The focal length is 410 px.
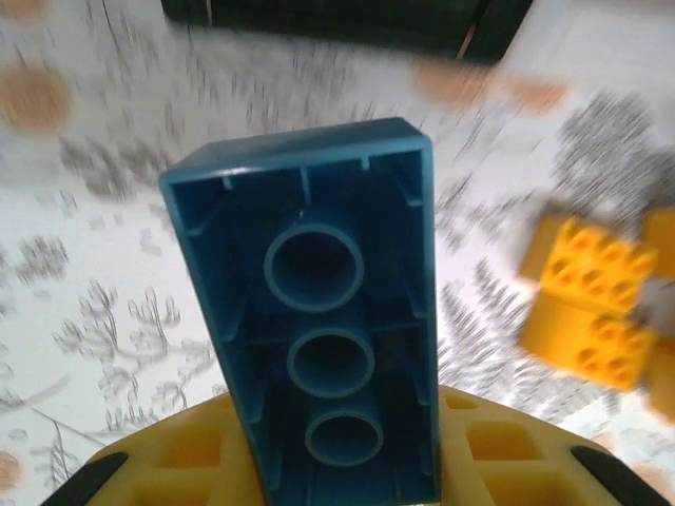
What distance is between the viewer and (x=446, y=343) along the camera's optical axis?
0.198m

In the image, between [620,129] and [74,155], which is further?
[620,129]

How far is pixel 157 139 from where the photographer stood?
0.559ft

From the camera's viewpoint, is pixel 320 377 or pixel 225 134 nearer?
pixel 320 377

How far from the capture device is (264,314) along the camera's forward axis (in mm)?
81

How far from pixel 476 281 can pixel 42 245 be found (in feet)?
0.630

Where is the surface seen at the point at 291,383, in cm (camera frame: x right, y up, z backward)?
(-1.0, -2.7, -8.6)

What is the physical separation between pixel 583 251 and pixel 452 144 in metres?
0.074

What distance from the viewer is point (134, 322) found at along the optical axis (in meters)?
0.180

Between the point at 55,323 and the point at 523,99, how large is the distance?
0.755 ft

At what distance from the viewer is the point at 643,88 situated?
191 mm

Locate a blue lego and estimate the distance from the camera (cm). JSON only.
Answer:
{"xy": [327, 316], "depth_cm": 7.1}

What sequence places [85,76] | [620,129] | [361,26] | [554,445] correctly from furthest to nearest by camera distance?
[620,129], [85,76], [361,26], [554,445]

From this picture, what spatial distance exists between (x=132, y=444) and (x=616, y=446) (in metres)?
0.247

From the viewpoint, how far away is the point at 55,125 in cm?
16.5

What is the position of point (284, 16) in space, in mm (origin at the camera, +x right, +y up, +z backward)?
(-19, 80, -138)

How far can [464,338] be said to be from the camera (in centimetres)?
19.9

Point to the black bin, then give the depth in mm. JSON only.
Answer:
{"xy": [349, 25], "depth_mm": 141}

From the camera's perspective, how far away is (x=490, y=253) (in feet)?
0.637
